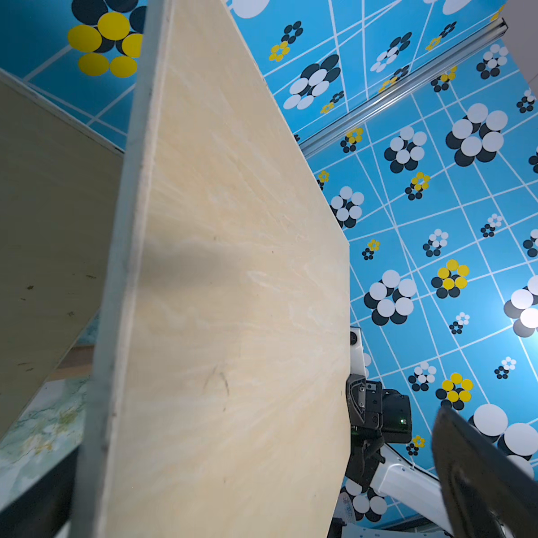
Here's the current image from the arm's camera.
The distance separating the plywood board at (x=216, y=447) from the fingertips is 1.0 inches.
